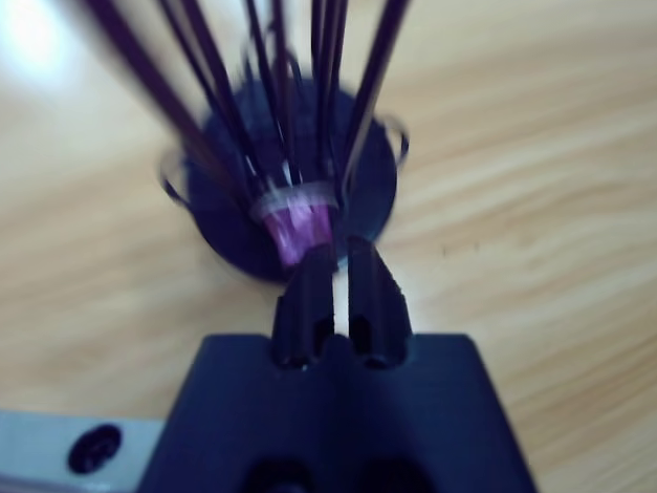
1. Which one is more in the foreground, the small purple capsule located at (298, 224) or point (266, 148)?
The small purple capsule located at (298, 224)
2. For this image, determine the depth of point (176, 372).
Approximately 160 millimeters
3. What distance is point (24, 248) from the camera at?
Approximately 162 millimeters
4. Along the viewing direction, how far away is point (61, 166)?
Approximately 167 millimeters
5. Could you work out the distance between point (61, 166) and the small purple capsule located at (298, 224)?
Approximately 137 millimeters
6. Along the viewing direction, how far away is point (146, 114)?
Approximately 172 millimeters
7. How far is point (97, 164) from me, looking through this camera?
Approximately 168 millimeters
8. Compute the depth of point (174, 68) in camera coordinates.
Approximately 176 millimeters
